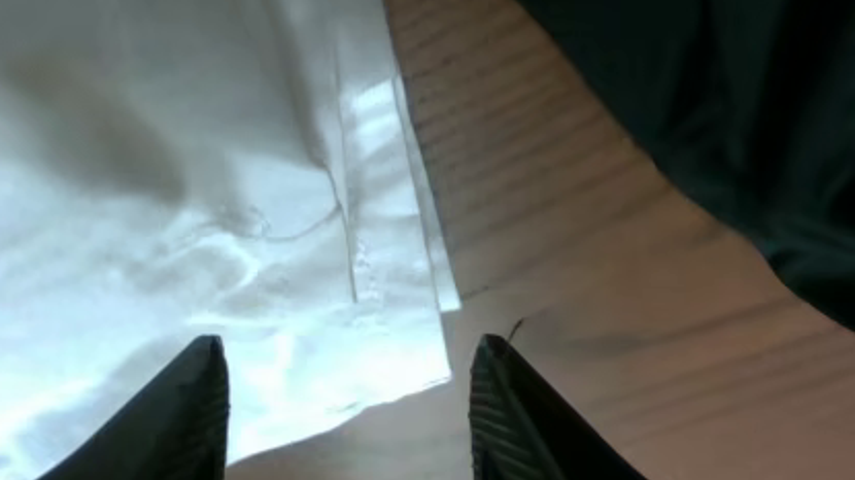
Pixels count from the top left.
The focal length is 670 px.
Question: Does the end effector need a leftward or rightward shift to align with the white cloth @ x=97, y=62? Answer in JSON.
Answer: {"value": "left"}

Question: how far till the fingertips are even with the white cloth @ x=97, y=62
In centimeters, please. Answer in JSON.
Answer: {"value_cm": 3.0}

